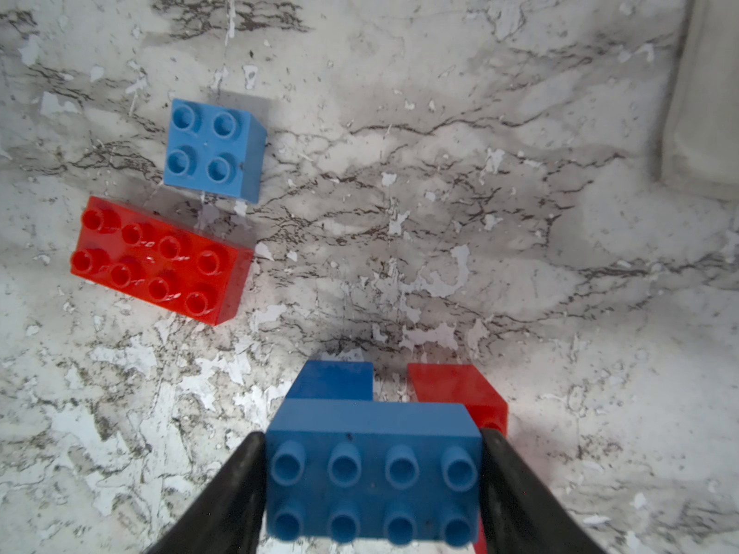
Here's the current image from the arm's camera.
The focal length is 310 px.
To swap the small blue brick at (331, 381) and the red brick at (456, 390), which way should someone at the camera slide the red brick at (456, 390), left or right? left
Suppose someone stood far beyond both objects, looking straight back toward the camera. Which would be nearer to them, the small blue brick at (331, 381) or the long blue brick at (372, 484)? the small blue brick
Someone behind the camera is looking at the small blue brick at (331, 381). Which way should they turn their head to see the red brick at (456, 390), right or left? right
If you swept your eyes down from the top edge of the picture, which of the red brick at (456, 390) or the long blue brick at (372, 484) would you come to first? the red brick
